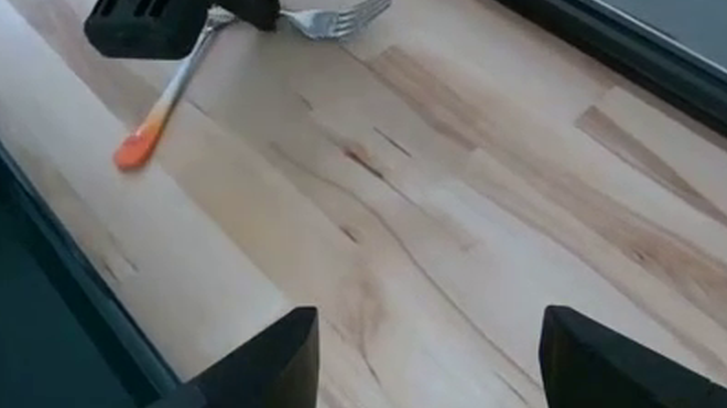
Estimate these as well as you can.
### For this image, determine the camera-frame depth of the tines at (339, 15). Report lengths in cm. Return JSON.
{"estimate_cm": 38.9}

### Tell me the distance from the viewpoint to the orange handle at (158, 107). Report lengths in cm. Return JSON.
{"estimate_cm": 35.9}

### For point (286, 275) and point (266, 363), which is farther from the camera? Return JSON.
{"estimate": "point (286, 275)"}

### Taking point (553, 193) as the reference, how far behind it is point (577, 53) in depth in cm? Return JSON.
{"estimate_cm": 5.2}

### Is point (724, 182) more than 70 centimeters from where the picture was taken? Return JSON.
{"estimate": false}

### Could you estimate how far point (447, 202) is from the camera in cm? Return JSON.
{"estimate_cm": 30.8}

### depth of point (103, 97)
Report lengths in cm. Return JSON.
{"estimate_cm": 36.8}

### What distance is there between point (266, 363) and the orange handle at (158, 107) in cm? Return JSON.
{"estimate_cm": 30.7}

